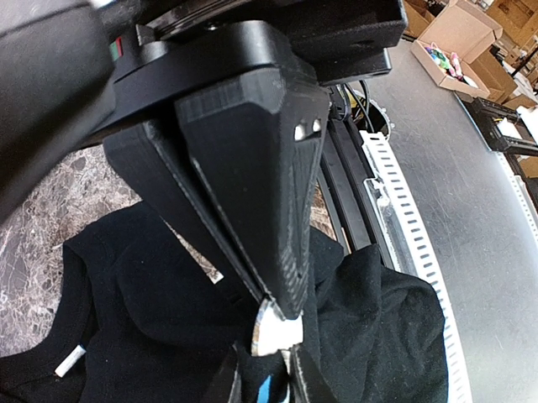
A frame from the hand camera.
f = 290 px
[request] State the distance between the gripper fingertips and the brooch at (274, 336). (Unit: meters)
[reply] 0.014 metres
